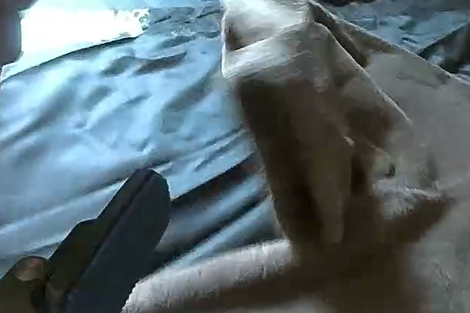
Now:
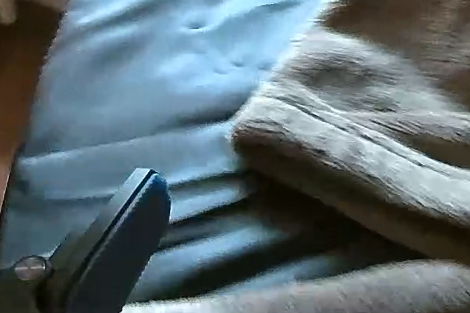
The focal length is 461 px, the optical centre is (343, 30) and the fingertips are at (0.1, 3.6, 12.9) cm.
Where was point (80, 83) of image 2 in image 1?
[10, 180]
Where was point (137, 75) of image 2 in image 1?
[47, 167]
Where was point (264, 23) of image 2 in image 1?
[126, 115]
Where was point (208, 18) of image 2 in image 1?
[87, 119]
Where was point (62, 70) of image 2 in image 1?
out of view
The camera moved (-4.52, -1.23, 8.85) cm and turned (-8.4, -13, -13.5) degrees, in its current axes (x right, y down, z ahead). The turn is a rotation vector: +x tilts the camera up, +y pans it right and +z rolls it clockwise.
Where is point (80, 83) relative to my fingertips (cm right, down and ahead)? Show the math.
In image 1: (10, 180)
Lens distortion: too large to triangulate
Depth by eye ≈ 20.1 cm
Right of the camera ≈ -13.1 cm
Down from the camera ≈ 2.6 cm
From the fingertips = (right, down, depth) - fingertips = (-13.1, 2.6, 20.1) - (0.1, 3.6, 12.9) = (-13.2, -1.0, 7.2) cm
Between the fingers? no
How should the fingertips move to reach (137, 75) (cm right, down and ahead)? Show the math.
In image 1: (47, 167)
Lens distortion: too large to triangulate
Depth by eye ≈ 21.4 cm
Right of the camera ≈ -10.3 cm
Down from the camera ≈ 2.2 cm
From the fingertips = (right, down, depth) - fingertips = (-10.3, 2.2, 21.4) - (0.1, 3.6, 12.9) = (-10.4, -1.4, 8.5) cm
Between the fingers? no
